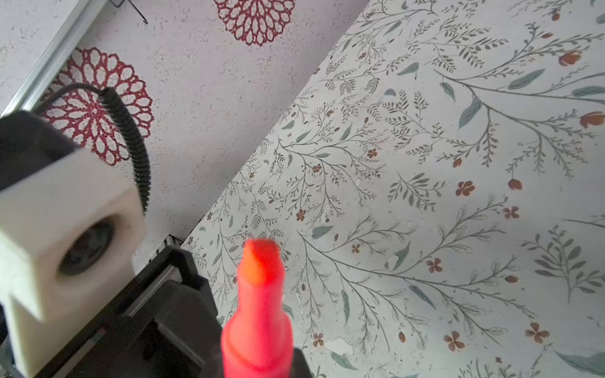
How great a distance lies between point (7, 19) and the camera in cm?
43.0

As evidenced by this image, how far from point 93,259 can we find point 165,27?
58.8cm

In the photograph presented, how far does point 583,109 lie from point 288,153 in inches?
14.44

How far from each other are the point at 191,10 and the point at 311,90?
265 mm

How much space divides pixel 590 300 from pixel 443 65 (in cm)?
29.2

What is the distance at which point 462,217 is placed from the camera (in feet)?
1.068

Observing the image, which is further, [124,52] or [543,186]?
[124,52]

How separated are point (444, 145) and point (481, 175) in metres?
0.056

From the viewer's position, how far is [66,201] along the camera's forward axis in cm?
6.8

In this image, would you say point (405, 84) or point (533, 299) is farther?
point (405, 84)

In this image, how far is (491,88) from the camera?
0.377 m

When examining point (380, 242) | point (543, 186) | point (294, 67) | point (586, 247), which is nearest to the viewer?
point (586, 247)

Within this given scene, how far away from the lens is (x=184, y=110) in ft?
2.031

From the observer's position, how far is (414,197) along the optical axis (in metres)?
0.367

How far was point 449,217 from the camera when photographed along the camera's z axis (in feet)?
1.093

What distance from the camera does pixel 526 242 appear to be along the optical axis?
285 mm

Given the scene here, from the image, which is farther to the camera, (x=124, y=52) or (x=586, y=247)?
(x=124, y=52)

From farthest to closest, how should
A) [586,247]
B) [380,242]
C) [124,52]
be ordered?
1. [124,52]
2. [380,242]
3. [586,247]

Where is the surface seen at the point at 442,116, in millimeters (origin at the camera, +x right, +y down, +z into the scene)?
(160, -81, 399)

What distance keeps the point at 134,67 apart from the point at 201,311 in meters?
0.561

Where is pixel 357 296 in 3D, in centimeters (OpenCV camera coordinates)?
(5.5, 10.7, 34.9)

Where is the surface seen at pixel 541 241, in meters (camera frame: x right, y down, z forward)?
(0.186, 0.039, 0.279)

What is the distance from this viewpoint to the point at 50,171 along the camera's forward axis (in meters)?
0.071
